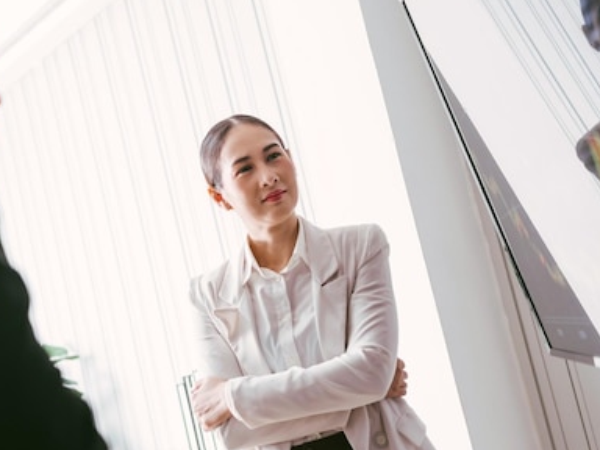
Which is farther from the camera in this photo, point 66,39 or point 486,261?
point 66,39

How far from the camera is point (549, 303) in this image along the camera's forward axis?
1530 mm

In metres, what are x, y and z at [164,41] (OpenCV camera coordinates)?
(-0.65, -0.89, 3.96)

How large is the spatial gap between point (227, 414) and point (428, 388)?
1.13 metres

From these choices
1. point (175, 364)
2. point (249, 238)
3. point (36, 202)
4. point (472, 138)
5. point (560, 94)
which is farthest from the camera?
point (36, 202)

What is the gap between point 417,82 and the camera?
2.86 metres

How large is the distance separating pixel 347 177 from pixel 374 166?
5.5 inches

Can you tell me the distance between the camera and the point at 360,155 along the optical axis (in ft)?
9.37

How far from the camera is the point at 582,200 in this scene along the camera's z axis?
111 centimetres

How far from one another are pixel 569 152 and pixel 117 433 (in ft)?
12.2

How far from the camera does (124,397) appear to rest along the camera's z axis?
14.1ft

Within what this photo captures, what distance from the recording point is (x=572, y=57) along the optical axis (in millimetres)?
936

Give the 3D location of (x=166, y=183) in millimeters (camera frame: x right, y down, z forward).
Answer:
(-651, -202, 3994)

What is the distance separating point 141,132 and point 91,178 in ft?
1.68

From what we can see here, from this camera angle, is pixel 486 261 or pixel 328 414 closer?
pixel 328 414

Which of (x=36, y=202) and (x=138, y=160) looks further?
(x=36, y=202)

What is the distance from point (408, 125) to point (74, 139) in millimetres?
2376

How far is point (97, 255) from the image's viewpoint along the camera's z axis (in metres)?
4.43

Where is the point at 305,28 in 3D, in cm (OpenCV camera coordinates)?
(2, -70, 298)

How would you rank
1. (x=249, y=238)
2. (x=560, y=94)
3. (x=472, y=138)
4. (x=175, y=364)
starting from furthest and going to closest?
1. (x=175, y=364)
2. (x=249, y=238)
3. (x=472, y=138)
4. (x=560, y=94)

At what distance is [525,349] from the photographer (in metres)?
2.88

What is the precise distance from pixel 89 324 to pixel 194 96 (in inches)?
59.1

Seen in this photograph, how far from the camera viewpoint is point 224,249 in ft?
12.3
